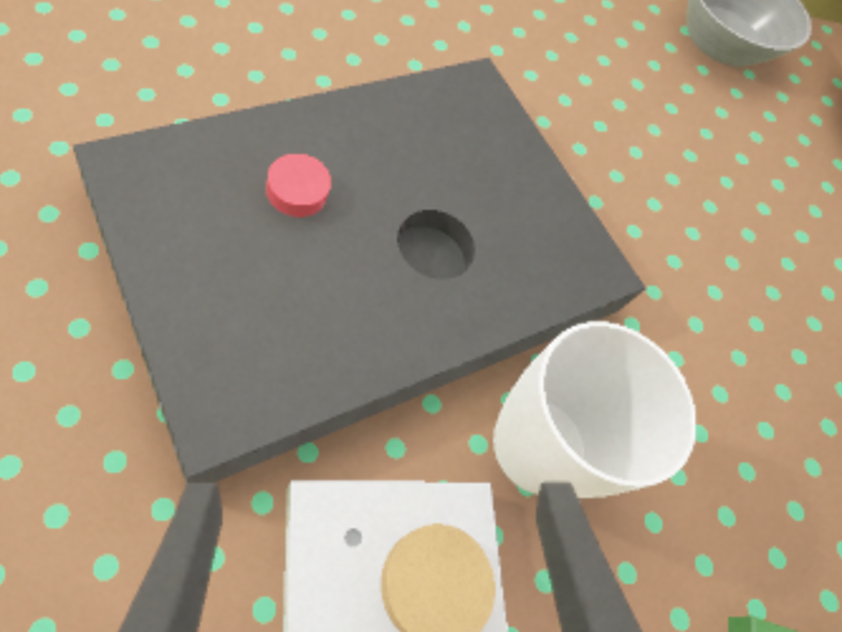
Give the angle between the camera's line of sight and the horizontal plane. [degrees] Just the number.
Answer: 61
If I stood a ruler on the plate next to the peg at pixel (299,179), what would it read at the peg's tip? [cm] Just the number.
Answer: 0.8
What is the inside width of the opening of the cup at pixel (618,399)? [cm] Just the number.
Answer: 4.7
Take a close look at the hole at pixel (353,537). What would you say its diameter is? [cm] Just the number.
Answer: 0.6
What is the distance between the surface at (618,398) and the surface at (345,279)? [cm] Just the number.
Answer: 10.4
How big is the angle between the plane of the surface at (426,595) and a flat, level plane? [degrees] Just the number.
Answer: 0
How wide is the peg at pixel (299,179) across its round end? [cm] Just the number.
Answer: 2.3
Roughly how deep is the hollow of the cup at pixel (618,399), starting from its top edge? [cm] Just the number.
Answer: 5.5
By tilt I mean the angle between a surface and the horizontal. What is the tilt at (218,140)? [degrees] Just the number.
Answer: 0
